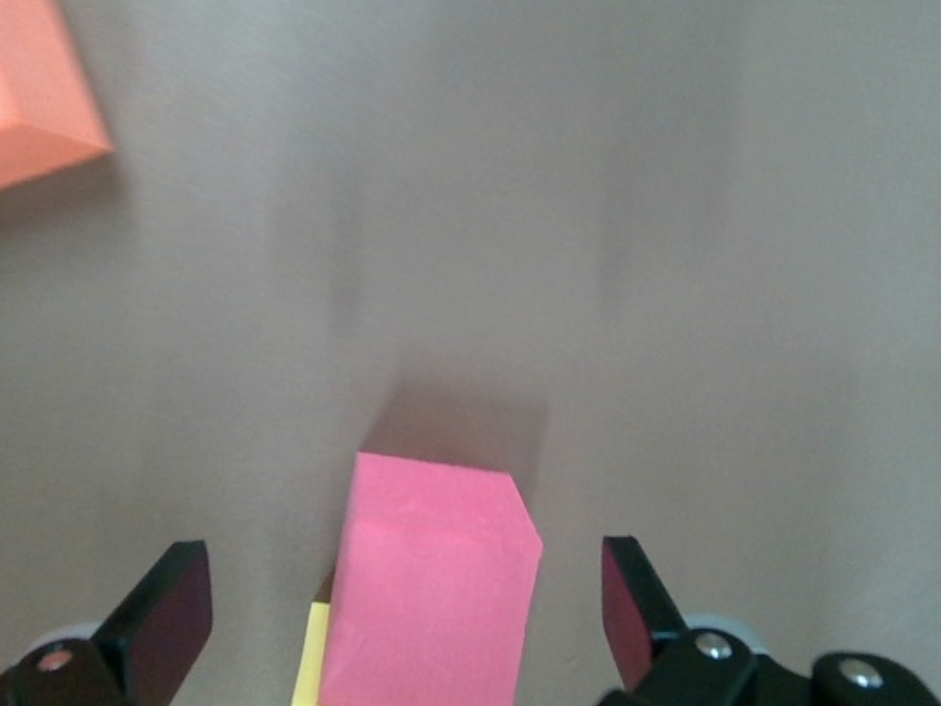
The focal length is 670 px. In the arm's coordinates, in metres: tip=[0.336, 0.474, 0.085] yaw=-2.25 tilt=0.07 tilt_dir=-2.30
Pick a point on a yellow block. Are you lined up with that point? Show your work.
Yellow block: at (305, 693)
Where the gripper would land: (404, 499)
Gap right in the picture ~ -0.031 m
Gap up in the picture ~ -0.059 m
Picture right, in the arm's axes = (cos(yaw), sin(yaw)) = (cos(-2.25), sin(-2.25)) = (-0.628, -0.778)
Picture up, in the arm's axes = (-sin(yaw), cos(yaw)) = (0.778, -0.628)
Move = gap right * picture right + gap up * picture up = -0.031 * (-0.628, -0.778) + (-0.059) * (0.778, -0.628) = (-0.026, 0.061) m
Target = tip + move = (0.336, 0.474) + (-0.026, 0.061) = (0.310, 0.535) m
Distance to move = sqrt((-0.026)**2 + 0.061**2) = 0.066 m
Lined up (within 0.02 m)? 0.066 >= 0.02, so no
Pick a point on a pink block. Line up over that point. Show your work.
Pink block: at (439, 553)
Where the gripper would land: (404, 499)
Gap right in the picture ~ 0.009 m
Gap up in the picture ~ -0.012 m
Picture right, in the arm's axes = (cos(yaw), sin(yaw)) = (cos(-2.25), sin(-2.25)) = (-0.628, -0.778)
Picture up, in the arm's axes = (-sin(yaw), cos(yaw)) = (0.778, -0.628)
Move = gap right * picture right + gap up * picture up = 0.009 * (-0.628, -0.778) + (-0.012) * (0.778, -0.628) = (-0.015, 0.001) m
Target = tip + move = (0.336, 0.474) + (-0.015, 0.001) = (0.321, 0.475) m
Distance to move = sqrt((-0.015)**2 + 0.001**2) = 0.015 m
Lined up to begin with (within 0.02 m)? 0.015 < 0.02, so yes
